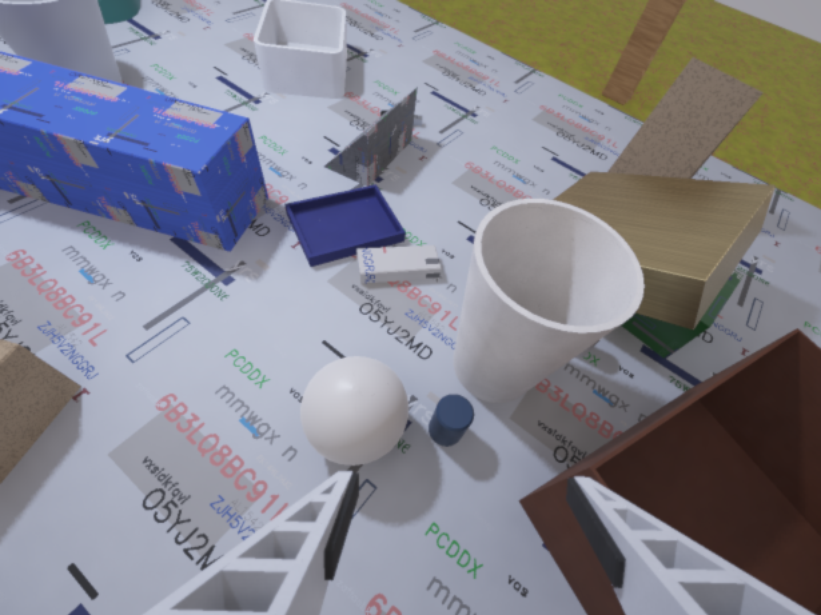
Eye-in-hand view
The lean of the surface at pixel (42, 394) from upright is 0 degrees.
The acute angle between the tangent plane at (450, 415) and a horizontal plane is 0 degrees.
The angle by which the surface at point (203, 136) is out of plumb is 90 degrees.
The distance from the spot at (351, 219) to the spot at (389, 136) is 8.6 cm.
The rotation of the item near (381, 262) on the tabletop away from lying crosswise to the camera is 10 degrees.
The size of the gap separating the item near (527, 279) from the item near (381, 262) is 5.0 cm.
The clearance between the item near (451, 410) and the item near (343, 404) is 1.5 cm.
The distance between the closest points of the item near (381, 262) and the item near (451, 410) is 10.5 cm.
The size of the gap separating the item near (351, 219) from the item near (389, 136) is 1.1 cm.
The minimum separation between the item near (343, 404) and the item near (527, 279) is 4.0 cm.
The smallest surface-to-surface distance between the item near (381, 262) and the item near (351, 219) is 0.5 cm.
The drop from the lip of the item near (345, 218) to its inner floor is 0.8 cm.
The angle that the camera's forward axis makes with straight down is 35 degrees.
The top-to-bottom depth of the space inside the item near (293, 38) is 4.0 cm.
